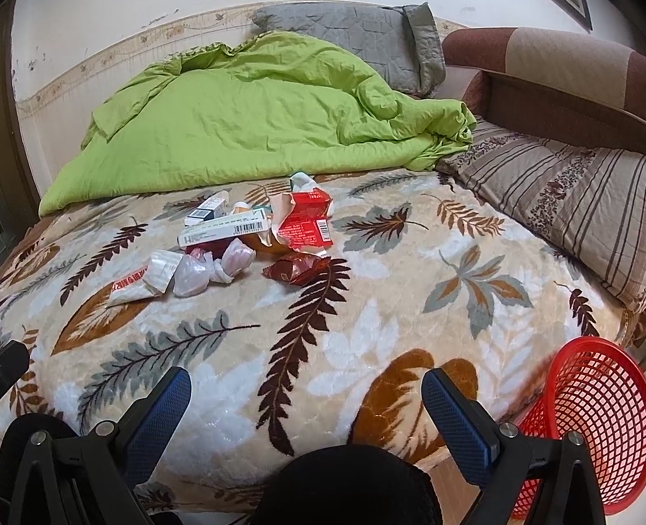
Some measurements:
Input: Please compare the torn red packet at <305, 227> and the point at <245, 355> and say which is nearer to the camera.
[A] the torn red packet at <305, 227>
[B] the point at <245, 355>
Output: B
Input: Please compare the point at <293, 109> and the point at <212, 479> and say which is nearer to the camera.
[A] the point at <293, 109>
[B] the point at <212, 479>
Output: B
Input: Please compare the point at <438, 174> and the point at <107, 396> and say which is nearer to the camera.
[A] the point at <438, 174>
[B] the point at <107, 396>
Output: B
